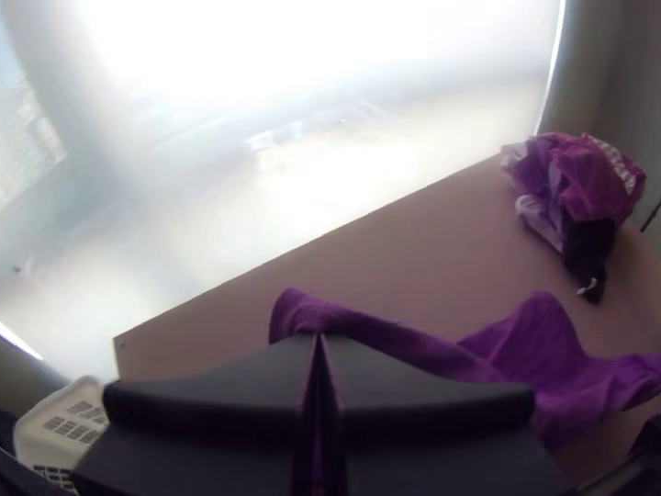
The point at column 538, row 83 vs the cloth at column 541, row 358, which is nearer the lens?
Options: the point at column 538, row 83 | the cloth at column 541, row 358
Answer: the cloth at column 541, row 358
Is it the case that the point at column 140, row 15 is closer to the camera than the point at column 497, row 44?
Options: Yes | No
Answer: Yes
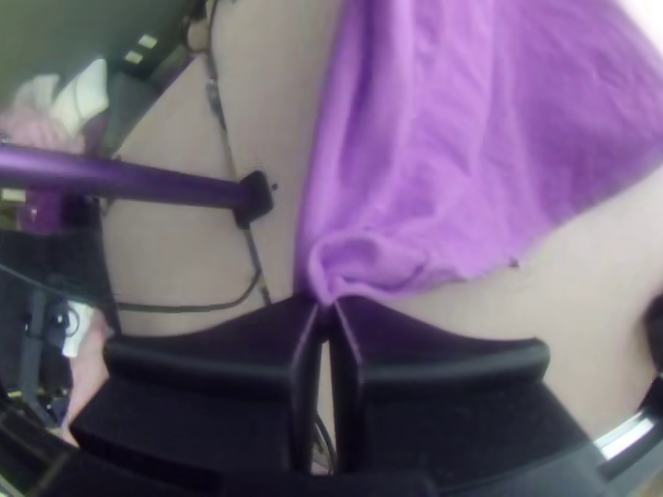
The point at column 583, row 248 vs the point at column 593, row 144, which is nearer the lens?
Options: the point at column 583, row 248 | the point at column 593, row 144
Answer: the point at column 593, row 144
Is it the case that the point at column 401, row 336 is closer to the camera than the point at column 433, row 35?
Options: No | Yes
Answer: Yes
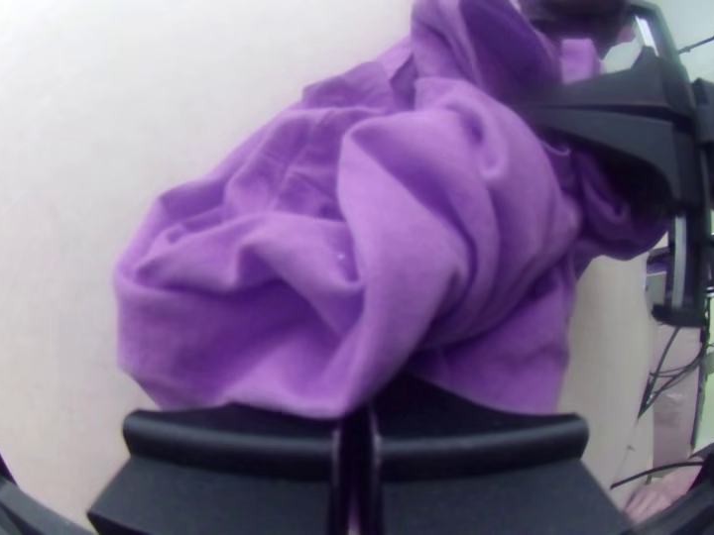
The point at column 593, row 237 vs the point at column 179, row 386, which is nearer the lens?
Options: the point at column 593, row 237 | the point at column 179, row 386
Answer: the point at column 179, row 386
